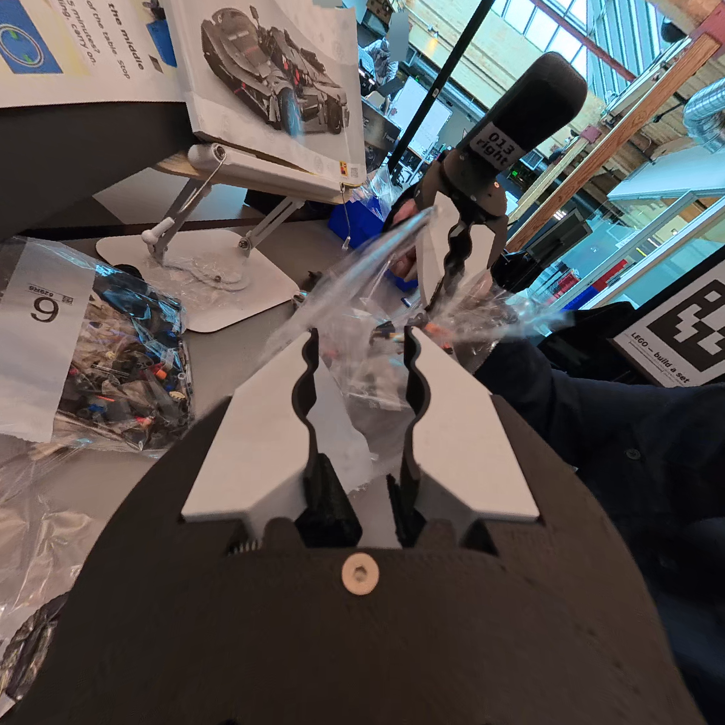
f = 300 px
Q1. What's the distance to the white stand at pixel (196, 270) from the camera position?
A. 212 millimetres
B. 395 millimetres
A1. B

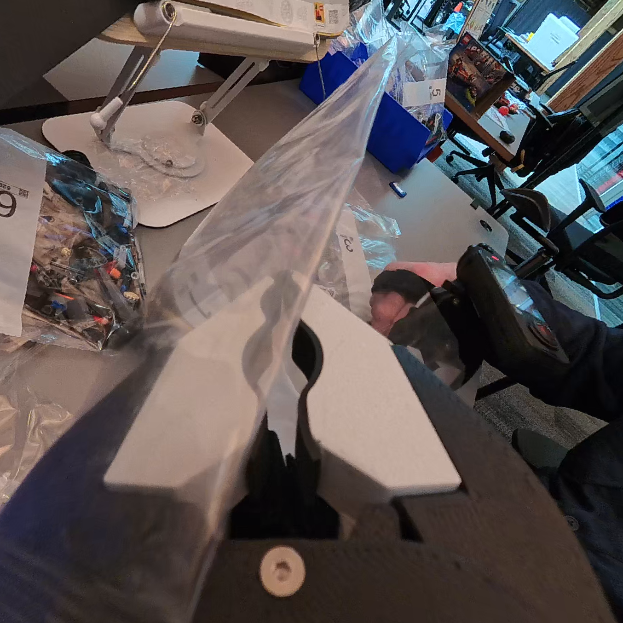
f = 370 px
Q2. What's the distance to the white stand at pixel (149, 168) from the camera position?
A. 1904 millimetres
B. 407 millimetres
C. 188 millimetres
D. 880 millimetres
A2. B

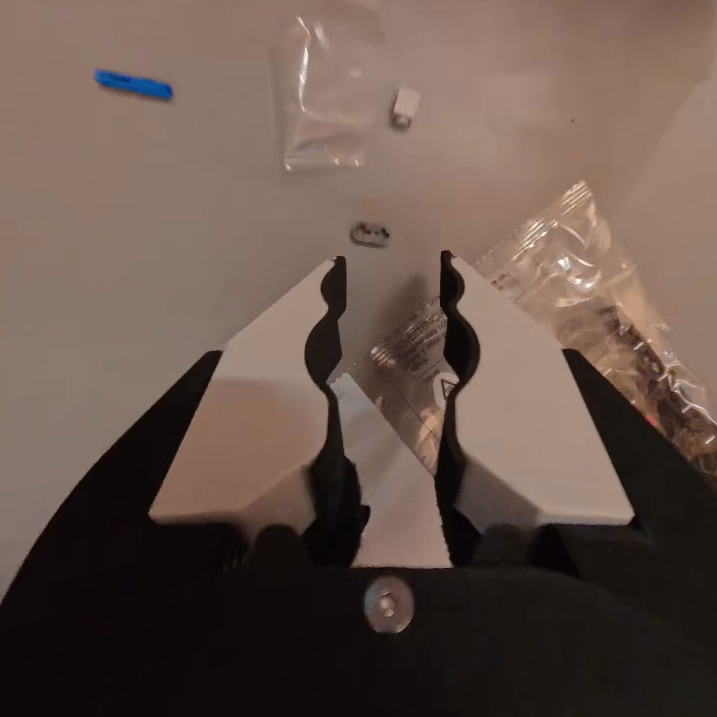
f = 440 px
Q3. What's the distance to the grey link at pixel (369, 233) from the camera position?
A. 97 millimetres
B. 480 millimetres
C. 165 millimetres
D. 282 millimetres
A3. C

